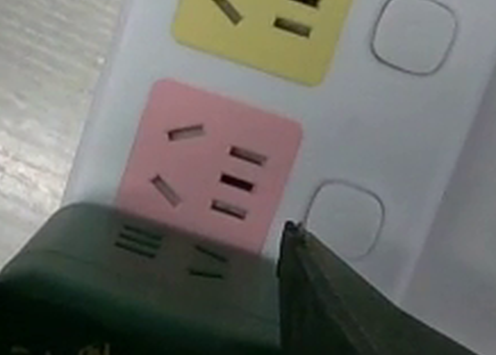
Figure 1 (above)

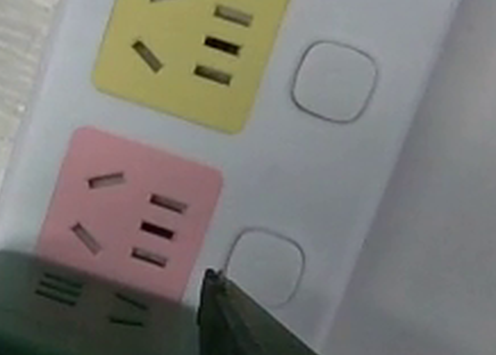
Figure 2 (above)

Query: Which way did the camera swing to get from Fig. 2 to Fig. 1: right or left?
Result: Left
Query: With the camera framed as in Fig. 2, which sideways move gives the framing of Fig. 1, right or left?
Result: Left
